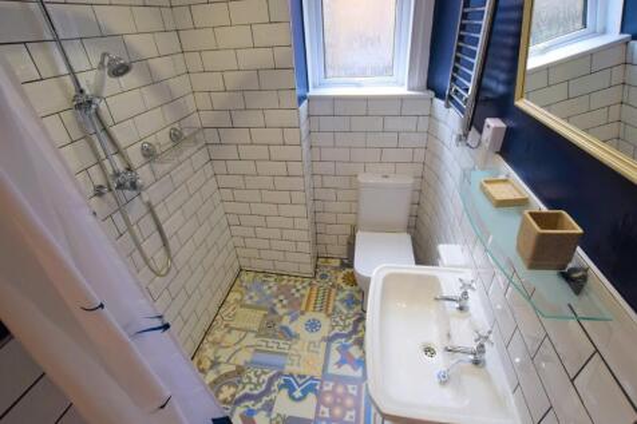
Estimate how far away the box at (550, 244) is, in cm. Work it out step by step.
Edge pixels: (517, 233), (583, 233)
Real size ≈ 15.2 cm
Apparent size = 583 − 517 = 66 px
Focal length ≈ 270 px
Distance from the camera = focal length × real size ÷ apparent size = 270 × 15.2 ÷ 66 = 62.2 cm
